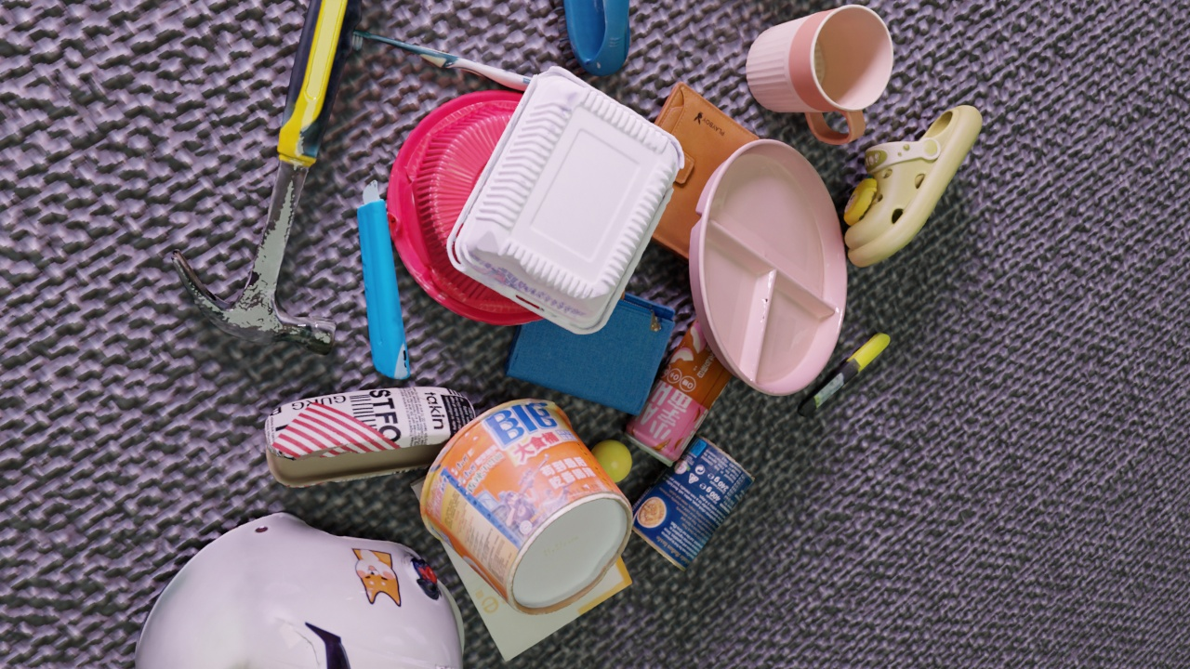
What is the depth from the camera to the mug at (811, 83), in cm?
75.1
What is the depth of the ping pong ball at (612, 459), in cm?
78.8
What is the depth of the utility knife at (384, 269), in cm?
68.4
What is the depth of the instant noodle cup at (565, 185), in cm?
62.7
